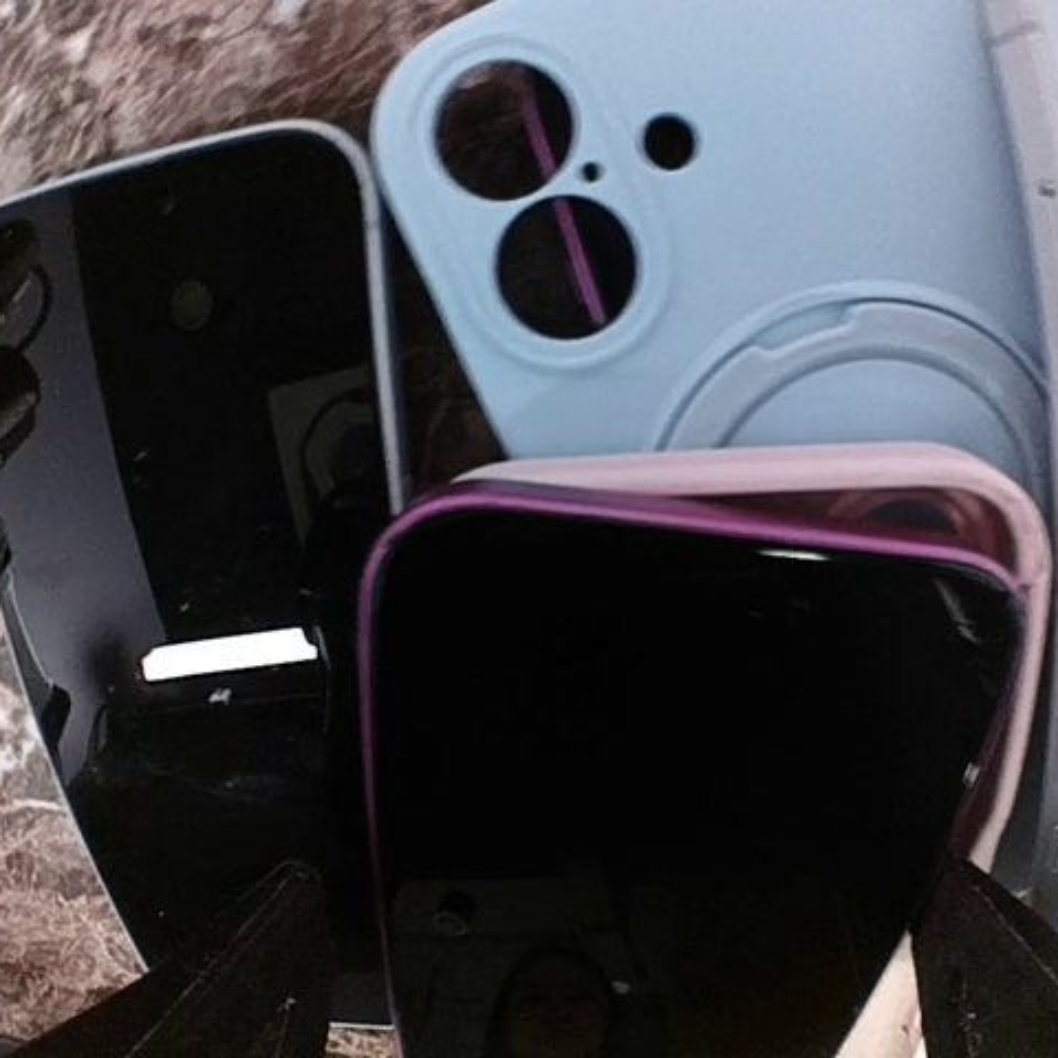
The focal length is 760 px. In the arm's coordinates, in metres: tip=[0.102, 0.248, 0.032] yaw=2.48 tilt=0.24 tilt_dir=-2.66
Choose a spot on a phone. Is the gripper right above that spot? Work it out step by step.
Phone: pixel (679, 737)
Going straight down, the gripper lands at: (626, 914)
Error right in the picture ≈ 0.006 m
Error up in the picture ≈ 0.031 m
Picture right, in the arm's axes = (cos(yaw), sin(yaw)) = (cos(2.48), sin(2.48)) = (-0.789, 0.614)
Picture up, in the arm's axes = (-sin(yaw), cos(yaw)) = (-0.614, -0.789)
Move = error right · picture right + error up · picture up = 0.006 · (-0.789, 0.614) + 0.031 · (-0.614, -0.789) = (-0.024, -0.021) m
New position = tip + move = (0.102, 0.248) + (-0.024, -0.021) = (0.078, 0.227) m
Distance to move = √((-0.024)² + (-0.021)²) = 0.032 m
Lined up (within 0.02 m)? 0.032 ≥ 0.02, so no
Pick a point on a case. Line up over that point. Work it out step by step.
Case: pixel (832, 296)
Going straight down, the gripper lands at: (626, 914)
Error right in the picture ≈ 0.024 m
Error up in the picture ≈ 0.080 m
Picture right, in the arm's axes = (cos(yaw), sin(yaw)) = (cos(2.48), sin(2.48)) = (-0.789, 0.614)
Picture up, in the arm's axes = (-sin(yaw), cos(yaw)) = (-0.614, -0.789)
Move = error right · picture right + error up · picture up = 0.024 · (-0.789, 0.614) + 0.080 · (-0.614, -0.789) = (-0.068, -0.048) m
New position = tip + move = (0.102, 0.248) + (-0.068, -0.048) = (0.034, 0.200) m
Distance to move = √((-0.068)² + (-0.048)²) = 0.083 m
Lined up to begin with (within 0.02 m)? 0.083 ≥ 0.02, so no
